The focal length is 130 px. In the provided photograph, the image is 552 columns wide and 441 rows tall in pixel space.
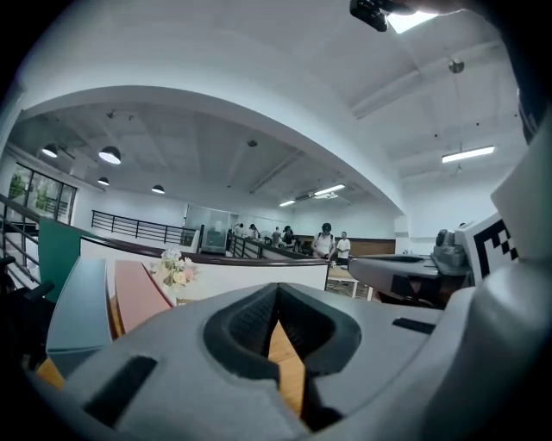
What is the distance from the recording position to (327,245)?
2.418 m

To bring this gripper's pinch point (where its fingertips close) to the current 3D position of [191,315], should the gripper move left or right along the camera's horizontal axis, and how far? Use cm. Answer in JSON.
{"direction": "left", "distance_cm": 5.2}

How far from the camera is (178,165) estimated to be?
431.8 centimetres

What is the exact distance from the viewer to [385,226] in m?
3.403

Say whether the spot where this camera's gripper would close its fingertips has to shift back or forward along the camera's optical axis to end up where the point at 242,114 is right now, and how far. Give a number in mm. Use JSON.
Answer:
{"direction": "forward", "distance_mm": 816}

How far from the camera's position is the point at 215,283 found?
65.6 centimetres

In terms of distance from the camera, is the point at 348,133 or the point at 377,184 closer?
the point at 348,133

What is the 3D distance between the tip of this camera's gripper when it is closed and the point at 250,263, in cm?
71.7

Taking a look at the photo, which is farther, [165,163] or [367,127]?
[165,163]

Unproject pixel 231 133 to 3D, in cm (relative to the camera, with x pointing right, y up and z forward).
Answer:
(-110.1, 215.4, 281.9)

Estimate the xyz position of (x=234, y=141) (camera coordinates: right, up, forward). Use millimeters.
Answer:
(-1118, 2091, 3126)

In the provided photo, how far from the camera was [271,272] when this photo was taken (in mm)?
823

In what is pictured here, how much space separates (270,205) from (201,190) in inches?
125.92

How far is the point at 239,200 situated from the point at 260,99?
16.920 feet

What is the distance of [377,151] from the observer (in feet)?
7.051

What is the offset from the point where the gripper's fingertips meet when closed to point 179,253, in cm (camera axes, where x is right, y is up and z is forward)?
(-34.5, -7.0, 27.8)

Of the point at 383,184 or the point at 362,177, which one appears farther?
the point at 383,184

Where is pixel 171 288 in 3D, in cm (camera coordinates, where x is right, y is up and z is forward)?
(-39.2, -26.3, 37.5)

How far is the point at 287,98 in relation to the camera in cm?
110.2

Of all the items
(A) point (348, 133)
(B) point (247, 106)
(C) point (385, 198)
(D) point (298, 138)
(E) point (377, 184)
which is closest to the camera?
(B) point (247, 106)

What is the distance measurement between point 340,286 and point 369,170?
302.0cm

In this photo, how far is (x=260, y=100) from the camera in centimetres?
93.9

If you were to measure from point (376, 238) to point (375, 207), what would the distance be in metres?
1.055

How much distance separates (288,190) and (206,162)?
141.90 inches

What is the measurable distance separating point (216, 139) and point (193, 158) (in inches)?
59.06

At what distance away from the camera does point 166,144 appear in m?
3.014

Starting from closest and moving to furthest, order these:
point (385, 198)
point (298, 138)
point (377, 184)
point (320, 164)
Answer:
point (298, 138), point (377, 184), point (385, 198), point (320, 164)
